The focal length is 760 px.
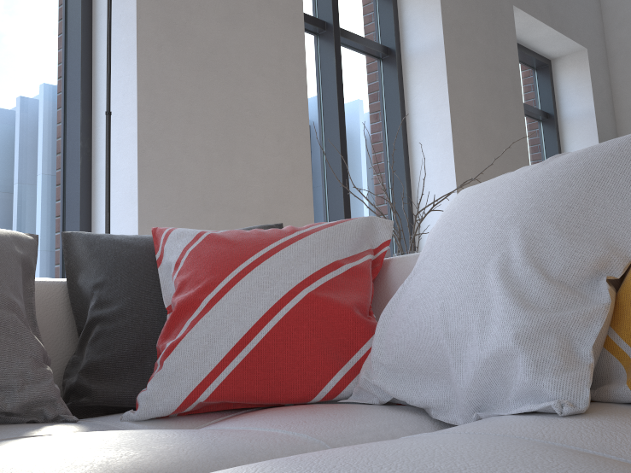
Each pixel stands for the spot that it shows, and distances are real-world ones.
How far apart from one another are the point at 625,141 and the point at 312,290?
596 mm

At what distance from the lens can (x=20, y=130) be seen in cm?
314

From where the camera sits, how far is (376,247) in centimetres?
163

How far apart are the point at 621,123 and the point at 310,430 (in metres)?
6.48

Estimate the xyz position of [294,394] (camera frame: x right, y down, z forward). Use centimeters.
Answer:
(-4, 27, 133)

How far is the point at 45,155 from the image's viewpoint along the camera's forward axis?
320 centimetres

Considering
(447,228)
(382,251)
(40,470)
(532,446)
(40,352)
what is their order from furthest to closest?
(382,251) → (40,352) → (447,228) → (40,470) → (532,446)

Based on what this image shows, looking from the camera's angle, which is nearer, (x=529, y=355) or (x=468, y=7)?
(x=529, y=355)

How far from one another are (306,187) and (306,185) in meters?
0.01

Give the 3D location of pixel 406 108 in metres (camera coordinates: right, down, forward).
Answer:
(0.60, -0.85, 4.97)

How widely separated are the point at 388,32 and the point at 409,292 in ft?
13.5

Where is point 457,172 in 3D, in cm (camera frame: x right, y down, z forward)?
(88, -40, 469)

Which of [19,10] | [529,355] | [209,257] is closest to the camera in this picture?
[529,355]

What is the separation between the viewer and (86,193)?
318 centimetres

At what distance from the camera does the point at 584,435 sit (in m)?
0.80

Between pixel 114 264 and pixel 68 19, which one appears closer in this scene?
pixel 114 264

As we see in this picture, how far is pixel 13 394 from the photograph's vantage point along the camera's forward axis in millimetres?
1274

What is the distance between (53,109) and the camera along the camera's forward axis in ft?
10.7

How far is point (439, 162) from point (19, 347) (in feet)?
12.3

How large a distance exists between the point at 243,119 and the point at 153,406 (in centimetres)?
226

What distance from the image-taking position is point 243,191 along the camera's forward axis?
11.0 feet

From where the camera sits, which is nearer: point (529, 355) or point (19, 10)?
point (529, 355)

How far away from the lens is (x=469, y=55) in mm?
5017
